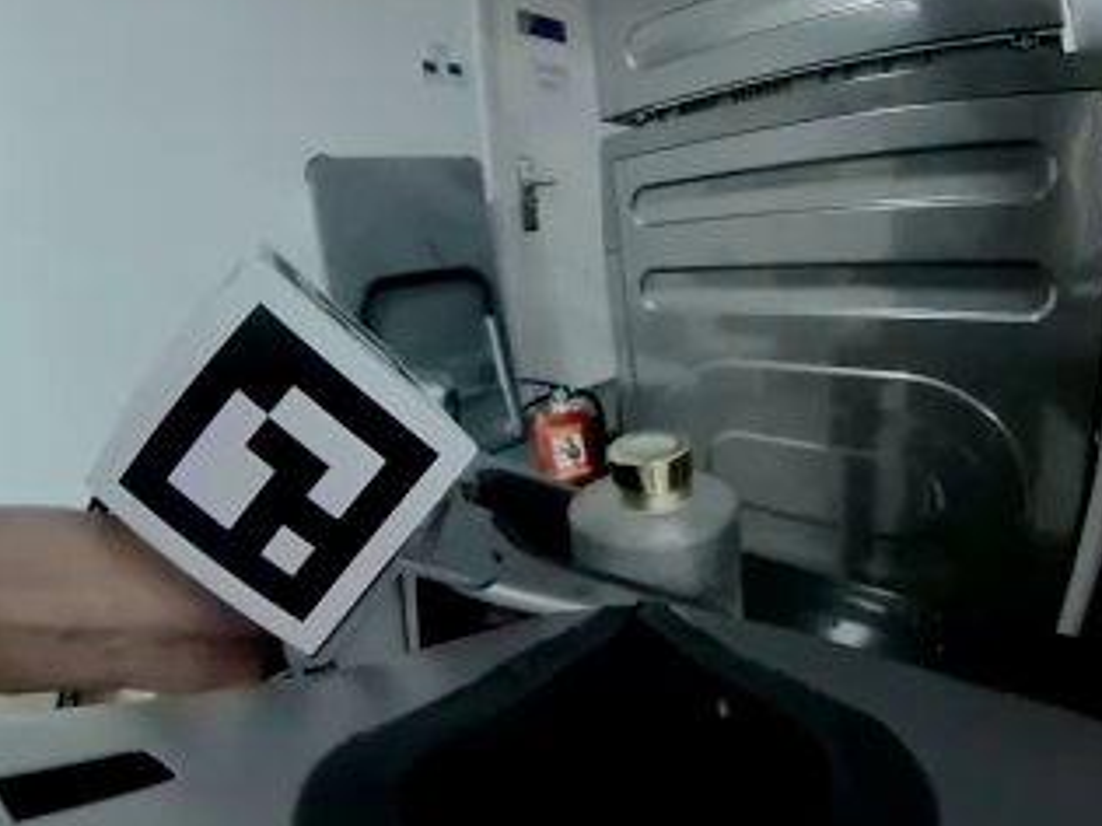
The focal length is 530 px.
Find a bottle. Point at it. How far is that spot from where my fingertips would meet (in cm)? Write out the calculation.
Where the fingertips would meet: pixel (592, 603), depth ≈ 10.7 cm
Bottle: pixel (659, 526), depth ≈ 17.4 cm
Forward = object depth - fingertip depth = 17.4 - 10.7 = 6.7 cm
Right of the fingertips ≈ 1.9 cm
Down from the fingertips ≈ 0.5 cm
Straight-line distance = sqrt(forward^2 + right^2 + down^2) = sqrt(6.7^2 + 1.9^2 + 0.5^2) = 7.0 cm
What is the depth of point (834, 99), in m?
0.410
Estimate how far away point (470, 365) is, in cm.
183.5
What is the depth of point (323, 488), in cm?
10.0
